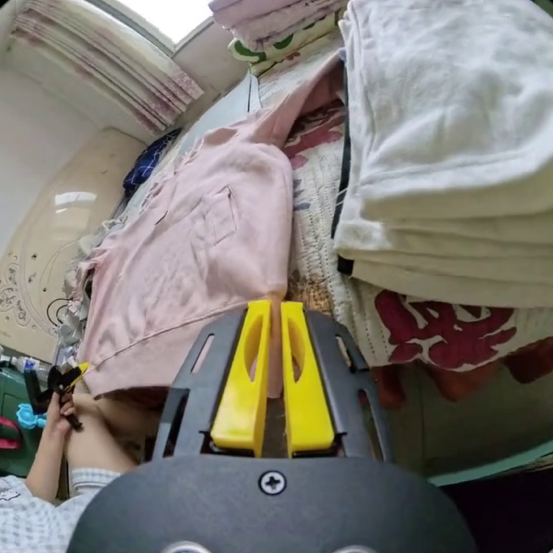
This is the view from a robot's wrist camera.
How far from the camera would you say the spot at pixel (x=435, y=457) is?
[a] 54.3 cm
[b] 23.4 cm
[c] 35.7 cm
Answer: a
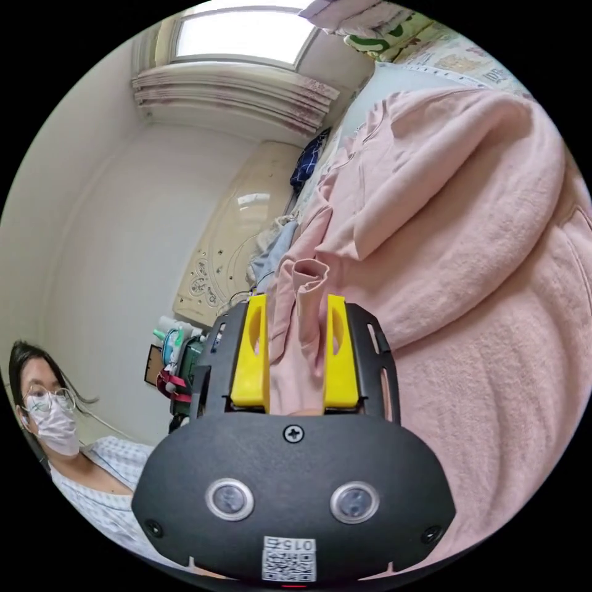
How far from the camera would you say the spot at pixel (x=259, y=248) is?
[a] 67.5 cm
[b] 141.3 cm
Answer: b
